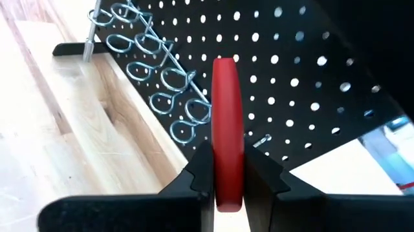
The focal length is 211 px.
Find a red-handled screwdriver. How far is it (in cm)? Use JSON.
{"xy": [226, 128], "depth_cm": 8.9}
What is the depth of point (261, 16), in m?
0.169
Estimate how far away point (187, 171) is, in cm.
7.2
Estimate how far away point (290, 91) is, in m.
0.176
